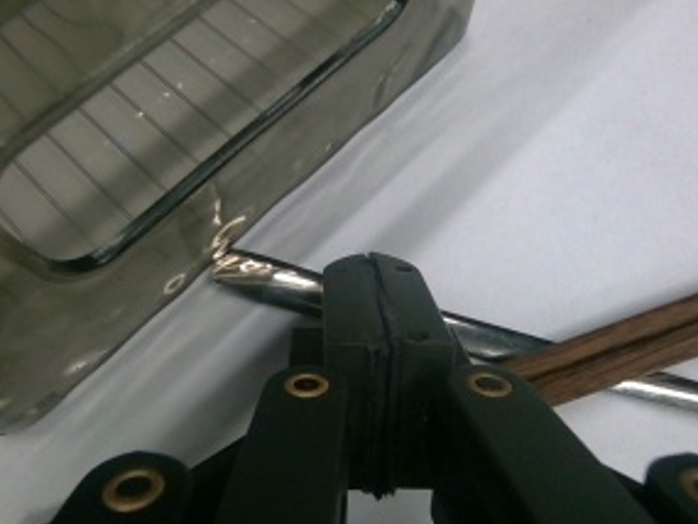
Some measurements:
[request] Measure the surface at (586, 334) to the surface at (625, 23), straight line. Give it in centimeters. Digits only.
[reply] 8.9
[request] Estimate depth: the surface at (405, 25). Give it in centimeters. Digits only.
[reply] 11.2
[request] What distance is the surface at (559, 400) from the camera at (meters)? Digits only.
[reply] 0.104
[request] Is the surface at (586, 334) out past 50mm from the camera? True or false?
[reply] True.
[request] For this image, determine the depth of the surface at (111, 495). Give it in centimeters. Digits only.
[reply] 5.3
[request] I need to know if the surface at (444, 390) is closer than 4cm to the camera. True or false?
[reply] False.
